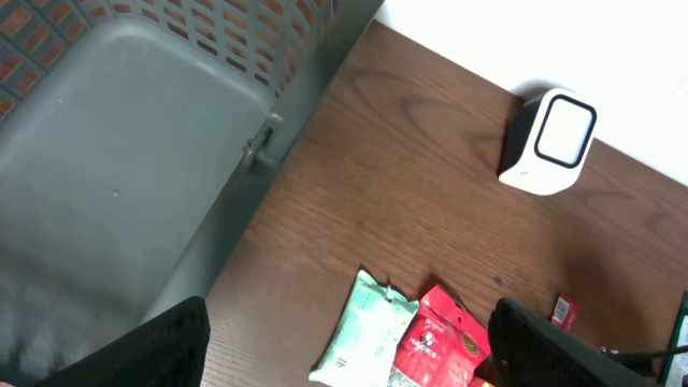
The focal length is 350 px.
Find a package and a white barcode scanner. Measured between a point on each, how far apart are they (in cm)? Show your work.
Package: pixel (355, 366), depth ≈ 38.0 cm
White barcode scanner: pixel (553, 127), depth ≈ 44.4 cm
Offset in the image plane ≈ 37.3 cm
Depth offset = 44.4 - 38.0 = 6.4 cm
Straight-line distance = sqrt(offset in the image plane^2 + depth offset^2) = sqrt(37.3^2 + 6.4^2) = 37.8 cm
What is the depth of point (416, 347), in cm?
39.6
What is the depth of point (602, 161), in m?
0.551
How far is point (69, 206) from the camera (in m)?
0.346
